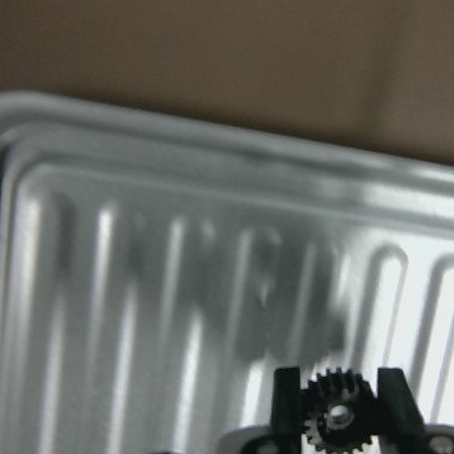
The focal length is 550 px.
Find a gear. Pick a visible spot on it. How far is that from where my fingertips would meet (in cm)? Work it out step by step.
Where the fingertips would meet: pixel (338, 402), depth ≈ 16.0 cm
Gear: pixel (338, 400), depth ≈ 13.7 cm
Forward = object depth − fingertip depth = 13.7 − 16.0 = -2.3 cm
Right of the fingertips ≈ -0.2 cm
Down from the fingertips ≈ -0.9 cm
Straight-line distance = √(forward² + right² + down²) = √((-2.3)² + (-0.2)² + (-0.9)²) = 2.5 cm
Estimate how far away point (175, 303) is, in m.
0.167
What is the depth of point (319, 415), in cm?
13.1
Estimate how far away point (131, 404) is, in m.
0.170
